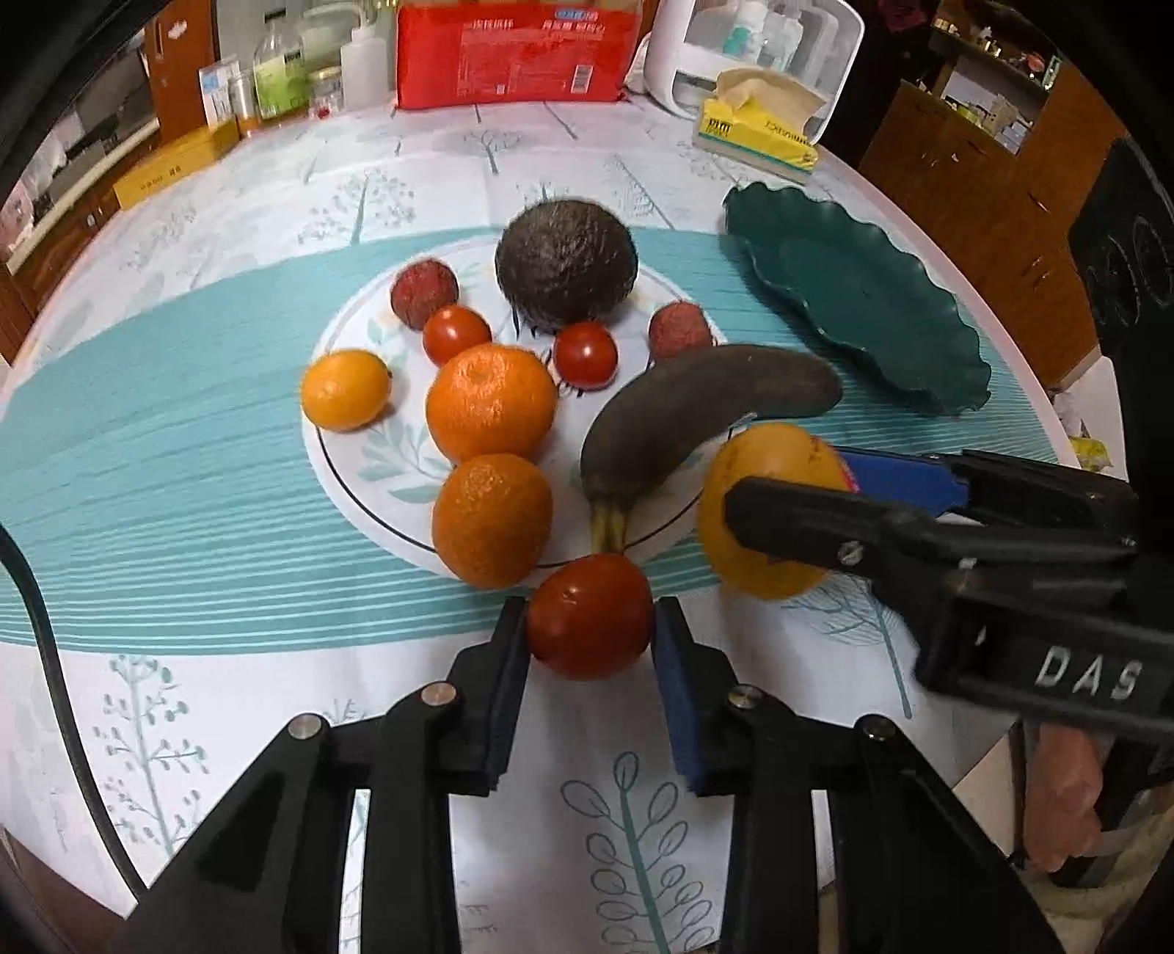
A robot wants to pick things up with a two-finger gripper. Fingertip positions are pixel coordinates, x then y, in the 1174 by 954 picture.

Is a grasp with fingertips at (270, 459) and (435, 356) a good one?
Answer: Yes

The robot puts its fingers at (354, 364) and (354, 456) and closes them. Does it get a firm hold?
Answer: Yes

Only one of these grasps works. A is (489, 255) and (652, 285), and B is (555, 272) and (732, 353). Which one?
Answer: A

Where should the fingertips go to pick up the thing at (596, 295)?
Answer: [[470, 266], [660, 301]]

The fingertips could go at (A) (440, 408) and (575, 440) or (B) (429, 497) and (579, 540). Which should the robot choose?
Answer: B

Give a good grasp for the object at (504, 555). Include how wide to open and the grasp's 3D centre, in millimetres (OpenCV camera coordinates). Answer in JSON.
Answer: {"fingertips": [[408, 547], [583, 528]], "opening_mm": 58, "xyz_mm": [-29, 13, 145]}

